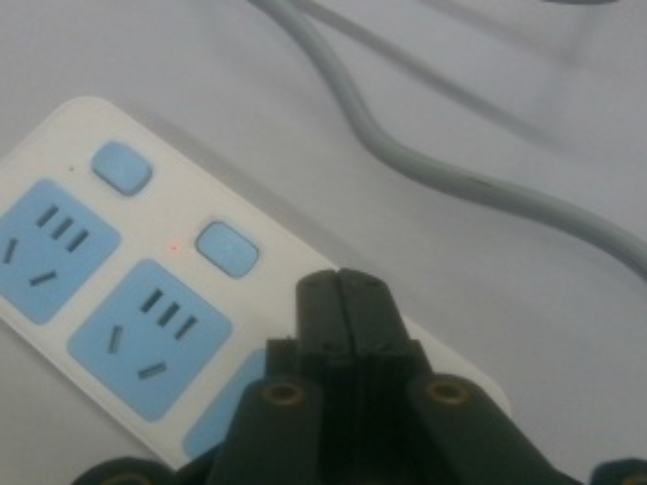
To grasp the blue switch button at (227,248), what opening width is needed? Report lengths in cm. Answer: I'd say 1 cm.
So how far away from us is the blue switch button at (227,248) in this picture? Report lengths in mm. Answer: Looks like 146 mm.
